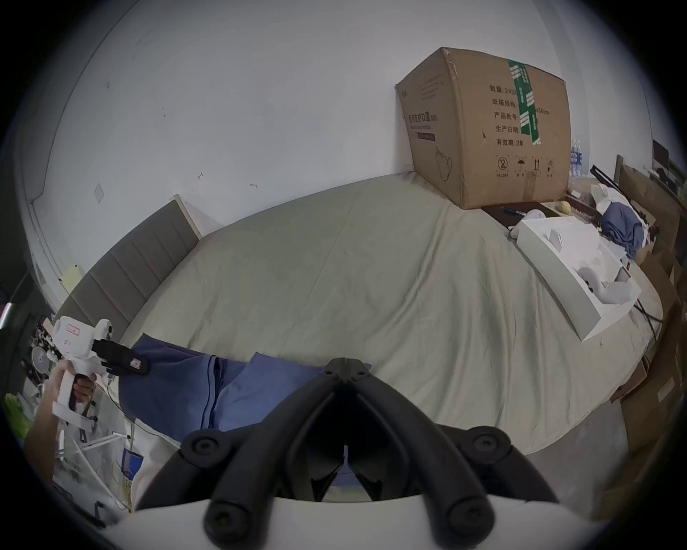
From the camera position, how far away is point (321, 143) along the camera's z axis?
0.94 metres

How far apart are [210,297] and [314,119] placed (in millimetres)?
969

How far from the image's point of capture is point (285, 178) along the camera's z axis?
1.06 m

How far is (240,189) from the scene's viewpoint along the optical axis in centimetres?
109.2

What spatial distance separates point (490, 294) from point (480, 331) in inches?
3.12

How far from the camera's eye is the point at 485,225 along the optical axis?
448mm

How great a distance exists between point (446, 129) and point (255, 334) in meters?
0.76

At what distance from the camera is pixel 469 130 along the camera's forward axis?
1.281 ft

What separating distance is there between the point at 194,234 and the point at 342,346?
1.45 meters

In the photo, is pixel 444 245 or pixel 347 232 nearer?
pixel 444 245

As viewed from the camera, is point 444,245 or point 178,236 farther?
point 178,236

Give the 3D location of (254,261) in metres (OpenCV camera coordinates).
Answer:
(-0.290, -0.044, 0.625)

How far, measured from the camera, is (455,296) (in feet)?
1.04

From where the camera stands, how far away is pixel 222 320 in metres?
0.44

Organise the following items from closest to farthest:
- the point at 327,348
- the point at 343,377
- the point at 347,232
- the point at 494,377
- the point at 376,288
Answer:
the point at 343,377 < the point at 494,377 < the point at 327,348 < the point at 376,288 < the point at 347,232

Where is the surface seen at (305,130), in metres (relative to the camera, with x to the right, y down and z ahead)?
(-0.202, -0.768, 0.893)

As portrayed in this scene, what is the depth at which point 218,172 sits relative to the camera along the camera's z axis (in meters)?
1.01

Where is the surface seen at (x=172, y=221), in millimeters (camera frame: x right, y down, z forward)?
(-1123, -354, 1005)

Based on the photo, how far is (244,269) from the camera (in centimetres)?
60.3

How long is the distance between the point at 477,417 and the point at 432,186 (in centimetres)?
81.4

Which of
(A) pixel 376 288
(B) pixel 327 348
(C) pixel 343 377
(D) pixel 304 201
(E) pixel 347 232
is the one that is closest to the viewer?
(C) pixel 343 377

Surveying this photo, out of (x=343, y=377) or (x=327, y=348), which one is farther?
(x=327, y=348)

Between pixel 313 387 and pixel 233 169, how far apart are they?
1.32 meters
